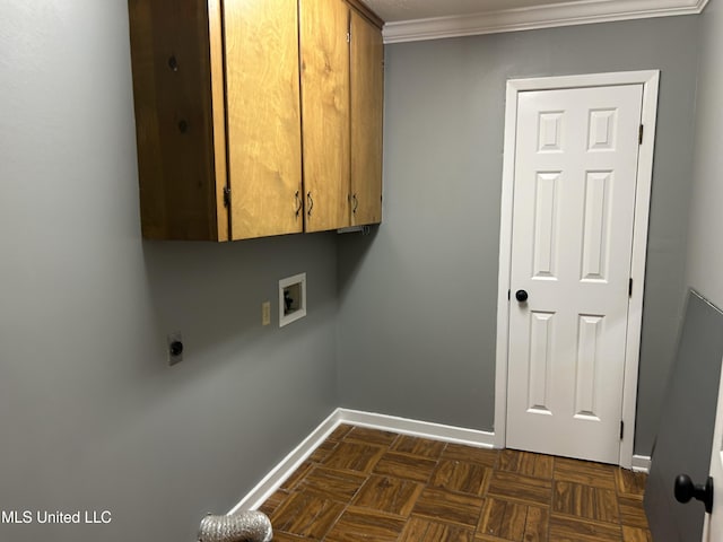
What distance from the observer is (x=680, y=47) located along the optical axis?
2422mm

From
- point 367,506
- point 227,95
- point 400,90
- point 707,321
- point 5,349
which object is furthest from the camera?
point 400,90

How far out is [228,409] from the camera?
221cm

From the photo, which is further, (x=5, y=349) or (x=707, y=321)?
(x=707, y=321)

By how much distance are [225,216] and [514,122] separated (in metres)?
1.78

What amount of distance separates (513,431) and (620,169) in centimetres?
155

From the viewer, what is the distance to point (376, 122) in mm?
2834

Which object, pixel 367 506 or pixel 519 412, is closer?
pixel 367 506

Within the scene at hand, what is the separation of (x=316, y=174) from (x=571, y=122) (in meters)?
1.39

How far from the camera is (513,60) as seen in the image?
105 inches

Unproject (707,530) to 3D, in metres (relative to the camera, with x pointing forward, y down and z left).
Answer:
(1.01, 0.51, -0.68)

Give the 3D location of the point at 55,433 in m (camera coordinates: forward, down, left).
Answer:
(1.42, 0.45, 0.85)

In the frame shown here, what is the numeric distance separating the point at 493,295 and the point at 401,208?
2.38 ft

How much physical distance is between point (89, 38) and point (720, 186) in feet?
7.17

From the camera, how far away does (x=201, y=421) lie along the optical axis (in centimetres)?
204

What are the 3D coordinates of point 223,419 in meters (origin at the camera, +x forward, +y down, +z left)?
(2.18, 0.63, 0.59)

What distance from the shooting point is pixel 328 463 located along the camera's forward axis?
9.25ft

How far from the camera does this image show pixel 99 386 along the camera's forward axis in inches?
61.1

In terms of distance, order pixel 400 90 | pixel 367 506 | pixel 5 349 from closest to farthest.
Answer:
1. pixel 5 349
2. pixel 367 506
3. pixel 400 90

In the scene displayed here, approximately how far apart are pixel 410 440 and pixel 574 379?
3.33 feet

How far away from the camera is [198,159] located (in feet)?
5.08

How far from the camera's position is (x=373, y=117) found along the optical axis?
278 cm

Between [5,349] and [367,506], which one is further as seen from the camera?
[367,506]
